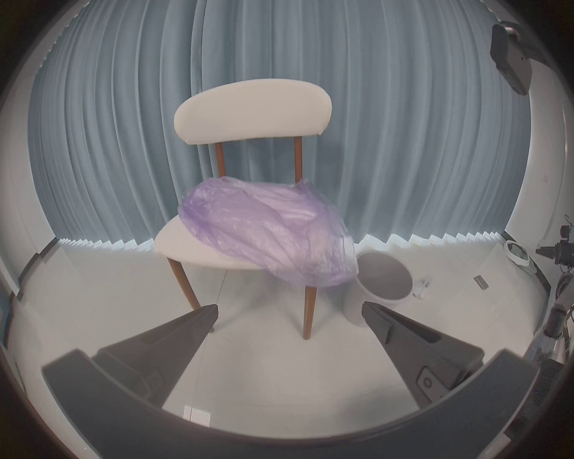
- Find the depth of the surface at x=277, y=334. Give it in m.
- 0.511 meters.
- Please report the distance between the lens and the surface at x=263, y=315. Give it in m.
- 0.580 meters.
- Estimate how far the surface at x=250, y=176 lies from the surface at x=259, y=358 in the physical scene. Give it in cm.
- 70.6 centimeters.
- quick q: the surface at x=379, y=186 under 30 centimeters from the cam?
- No.
